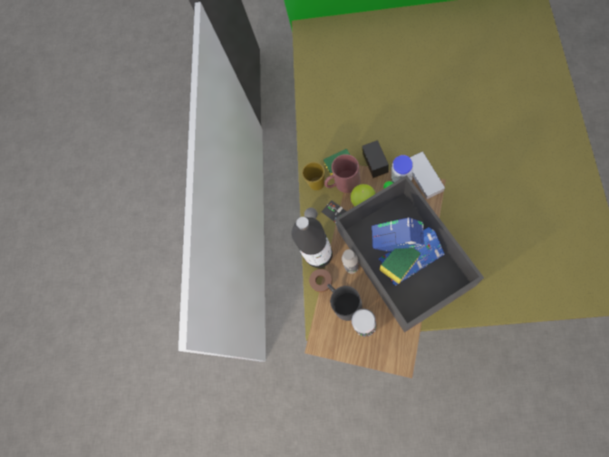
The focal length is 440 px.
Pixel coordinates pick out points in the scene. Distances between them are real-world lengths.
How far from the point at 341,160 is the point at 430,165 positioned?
294 mm

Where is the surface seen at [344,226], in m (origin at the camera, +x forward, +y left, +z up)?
(1.389, -0.129, 0.007)

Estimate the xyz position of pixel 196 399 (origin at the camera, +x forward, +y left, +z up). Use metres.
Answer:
(2.098, 0.498, -0.793)

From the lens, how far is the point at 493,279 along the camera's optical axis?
1295 mm

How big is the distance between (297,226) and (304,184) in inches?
15.98

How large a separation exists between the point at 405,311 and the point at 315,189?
0.495m

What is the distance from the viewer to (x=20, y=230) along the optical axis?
255.4 cm

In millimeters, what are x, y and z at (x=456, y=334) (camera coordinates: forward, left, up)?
(1984, -703, -489)

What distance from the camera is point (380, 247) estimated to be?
1.236 metres

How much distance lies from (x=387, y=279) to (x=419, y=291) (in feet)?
0.337

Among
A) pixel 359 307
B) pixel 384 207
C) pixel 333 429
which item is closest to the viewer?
pixel 359 307

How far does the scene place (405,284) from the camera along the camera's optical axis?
1333 mm

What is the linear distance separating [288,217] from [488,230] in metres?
1.173

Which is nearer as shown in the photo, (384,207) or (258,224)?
(384,207)

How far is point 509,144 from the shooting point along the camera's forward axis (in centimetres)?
142.4

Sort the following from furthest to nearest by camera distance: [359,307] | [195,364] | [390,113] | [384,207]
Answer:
1. [195,364]
2. [390,113]
3. [384,207]
4. [359,307]

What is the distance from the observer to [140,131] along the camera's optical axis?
104.03 inches

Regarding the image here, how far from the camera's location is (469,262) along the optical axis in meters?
1.206

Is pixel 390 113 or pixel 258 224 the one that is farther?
pixel 258 224

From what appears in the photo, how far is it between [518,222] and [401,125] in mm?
512

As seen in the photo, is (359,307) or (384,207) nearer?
(359,307)

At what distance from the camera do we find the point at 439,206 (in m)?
1.397

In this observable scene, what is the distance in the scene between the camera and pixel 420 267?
131.2cm
